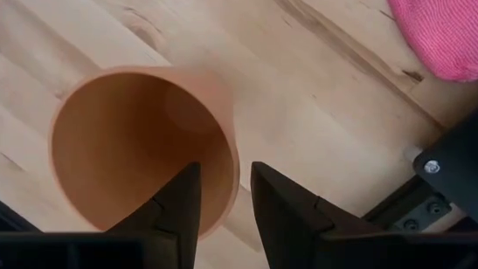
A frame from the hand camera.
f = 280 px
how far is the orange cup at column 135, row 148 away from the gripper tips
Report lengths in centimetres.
about 9.2 centimetres
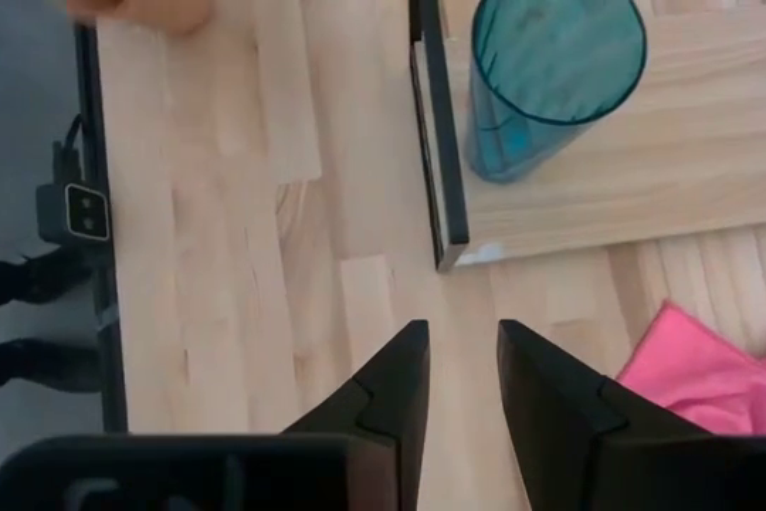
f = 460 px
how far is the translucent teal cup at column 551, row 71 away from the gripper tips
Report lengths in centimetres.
about 26.6 centimetres
